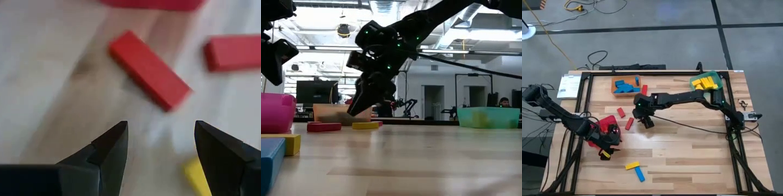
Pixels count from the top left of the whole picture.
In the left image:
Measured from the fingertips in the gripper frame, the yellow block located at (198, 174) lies 0.03 m to the right, 0.04 m down and 0.01 m forward.
